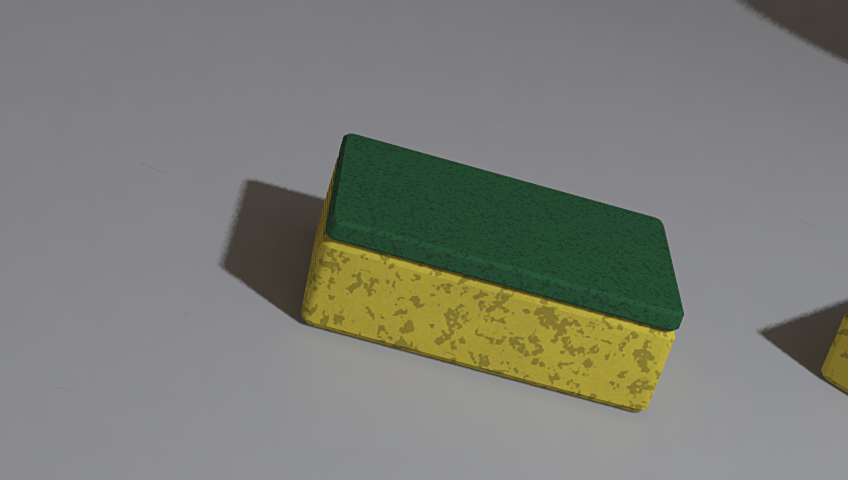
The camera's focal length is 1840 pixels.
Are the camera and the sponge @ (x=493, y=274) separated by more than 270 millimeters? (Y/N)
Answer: Y
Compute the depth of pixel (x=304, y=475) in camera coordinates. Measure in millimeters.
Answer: About 419 millimeters
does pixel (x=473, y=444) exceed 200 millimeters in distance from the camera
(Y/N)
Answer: Y
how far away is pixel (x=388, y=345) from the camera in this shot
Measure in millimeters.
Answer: About 486 millimeters
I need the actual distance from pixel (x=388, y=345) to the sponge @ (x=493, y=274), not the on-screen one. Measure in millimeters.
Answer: About 35 millimeters
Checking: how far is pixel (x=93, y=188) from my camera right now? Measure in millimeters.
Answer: About 521 millimeters
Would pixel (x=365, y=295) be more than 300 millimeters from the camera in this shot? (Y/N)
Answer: Y
